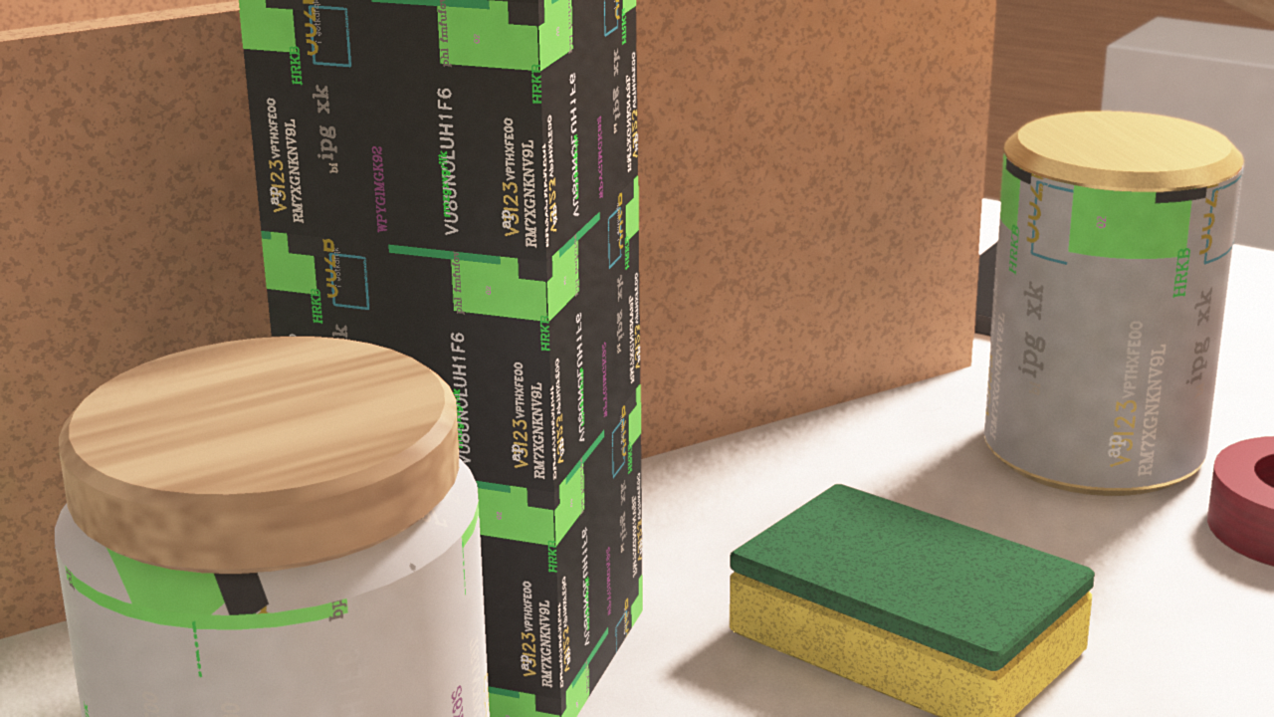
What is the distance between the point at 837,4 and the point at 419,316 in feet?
0.747

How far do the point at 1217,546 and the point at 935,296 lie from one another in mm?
150

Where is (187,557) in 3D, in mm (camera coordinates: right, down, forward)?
(-75, 33, 306)

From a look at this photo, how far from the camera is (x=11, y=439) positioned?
0.509 meters

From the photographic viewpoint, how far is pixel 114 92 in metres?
0.491

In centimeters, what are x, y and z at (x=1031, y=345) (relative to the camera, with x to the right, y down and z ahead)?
(12.6, -0.4, 59.0)

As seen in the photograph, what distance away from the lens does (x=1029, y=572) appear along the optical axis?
1.652 ft

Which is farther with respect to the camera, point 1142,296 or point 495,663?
point 1142,296

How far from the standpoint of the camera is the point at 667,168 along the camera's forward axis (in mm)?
593

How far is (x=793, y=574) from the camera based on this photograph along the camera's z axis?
50.4cm

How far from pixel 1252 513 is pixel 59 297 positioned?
35.3cm

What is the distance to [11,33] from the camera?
48.0 centimetres

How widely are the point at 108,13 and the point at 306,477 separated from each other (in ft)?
2.048

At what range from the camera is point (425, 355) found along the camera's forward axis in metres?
0.446

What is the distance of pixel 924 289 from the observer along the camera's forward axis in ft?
2.198

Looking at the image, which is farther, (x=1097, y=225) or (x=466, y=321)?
(x=1097, y=225)

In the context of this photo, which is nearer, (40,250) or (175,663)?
(175,663)

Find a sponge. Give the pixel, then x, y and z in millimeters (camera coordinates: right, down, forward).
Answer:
[912, 603], at (73, 65, 489)
